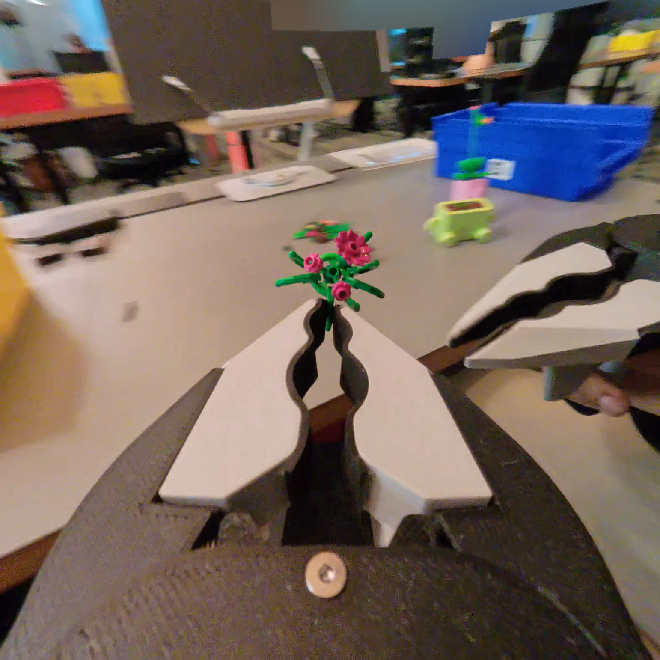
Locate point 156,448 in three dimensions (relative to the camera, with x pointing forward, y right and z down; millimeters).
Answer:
(73, -37, 25)

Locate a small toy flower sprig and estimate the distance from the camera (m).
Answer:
(332, 269), 0.137 m

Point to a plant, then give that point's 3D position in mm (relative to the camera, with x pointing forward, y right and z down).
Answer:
[470,187], at (497, 199, -202)

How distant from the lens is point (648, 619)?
0.17 metres

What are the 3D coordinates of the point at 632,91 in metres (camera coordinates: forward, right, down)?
(3.888, 3.336, -2.625)

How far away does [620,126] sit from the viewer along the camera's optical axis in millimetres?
596

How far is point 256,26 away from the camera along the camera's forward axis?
0.58 meters

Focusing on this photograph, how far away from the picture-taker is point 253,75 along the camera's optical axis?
59.7cm

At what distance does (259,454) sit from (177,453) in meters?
0.02

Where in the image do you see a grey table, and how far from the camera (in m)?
[135, 373], 0.310 m

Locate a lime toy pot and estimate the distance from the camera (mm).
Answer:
[461, 220], 454 mm

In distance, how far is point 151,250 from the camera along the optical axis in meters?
0.52

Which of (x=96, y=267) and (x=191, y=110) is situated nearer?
(x=96, y=267)

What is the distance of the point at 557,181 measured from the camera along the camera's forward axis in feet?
1.80

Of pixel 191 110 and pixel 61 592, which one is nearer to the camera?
pixel 61 592

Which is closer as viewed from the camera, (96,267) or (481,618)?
(481,618)

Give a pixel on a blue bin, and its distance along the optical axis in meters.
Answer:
(544, 151), 0.539 meters

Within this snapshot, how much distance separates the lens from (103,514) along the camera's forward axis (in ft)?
0.20

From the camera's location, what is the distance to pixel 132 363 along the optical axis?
323 millimetres

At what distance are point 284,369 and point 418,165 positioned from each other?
2.684 feet

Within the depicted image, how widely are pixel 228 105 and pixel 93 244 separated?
0.32 m

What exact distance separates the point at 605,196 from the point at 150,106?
0.75 m
